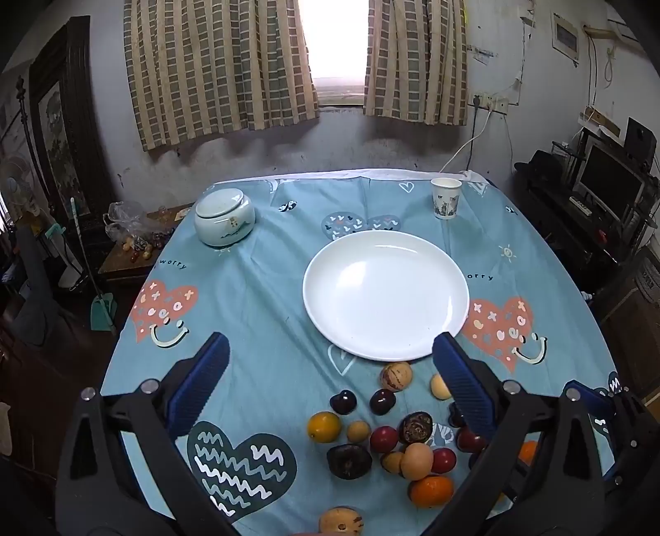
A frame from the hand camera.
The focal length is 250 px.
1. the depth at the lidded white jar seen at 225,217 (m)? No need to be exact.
0.46m
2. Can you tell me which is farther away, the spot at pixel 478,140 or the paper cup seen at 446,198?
The spot at pixel 478,140
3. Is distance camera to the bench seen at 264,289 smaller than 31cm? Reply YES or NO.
NO
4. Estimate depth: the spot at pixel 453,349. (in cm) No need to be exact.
9cm
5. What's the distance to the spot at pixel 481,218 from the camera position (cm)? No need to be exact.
53cm
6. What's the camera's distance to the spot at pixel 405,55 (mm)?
678mm
